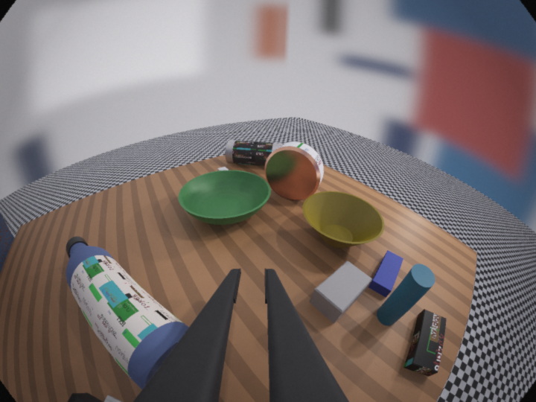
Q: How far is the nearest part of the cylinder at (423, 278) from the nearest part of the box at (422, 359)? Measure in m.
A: 0.023
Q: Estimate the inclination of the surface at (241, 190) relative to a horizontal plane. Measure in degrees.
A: 37
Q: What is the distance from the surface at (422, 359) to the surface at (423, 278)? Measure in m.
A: 0.075
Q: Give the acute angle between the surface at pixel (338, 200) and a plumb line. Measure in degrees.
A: 39
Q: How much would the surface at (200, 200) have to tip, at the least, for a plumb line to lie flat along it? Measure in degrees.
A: 55
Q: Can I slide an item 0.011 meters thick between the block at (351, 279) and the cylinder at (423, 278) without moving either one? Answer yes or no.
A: yes
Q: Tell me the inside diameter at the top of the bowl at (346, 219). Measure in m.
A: 0.095
